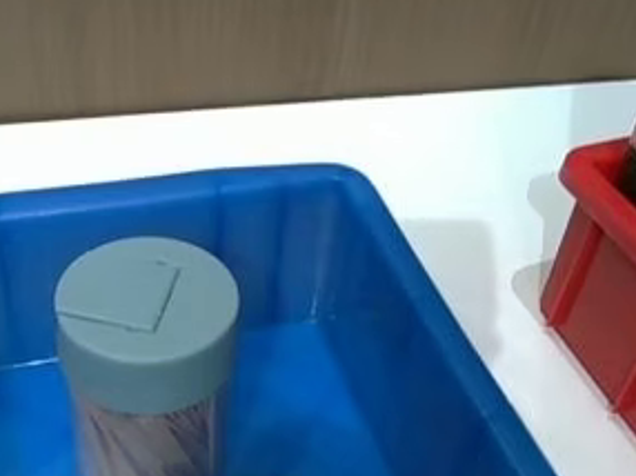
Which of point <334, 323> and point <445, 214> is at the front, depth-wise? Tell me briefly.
Looks like point <334, 323>.
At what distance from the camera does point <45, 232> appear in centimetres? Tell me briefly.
Looks like 27.3 centimetres.
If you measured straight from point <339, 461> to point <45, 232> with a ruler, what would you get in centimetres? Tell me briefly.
The distance is about 12.3 centimetres.
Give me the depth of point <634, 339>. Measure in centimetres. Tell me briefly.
31.8 centimetres, roughly.
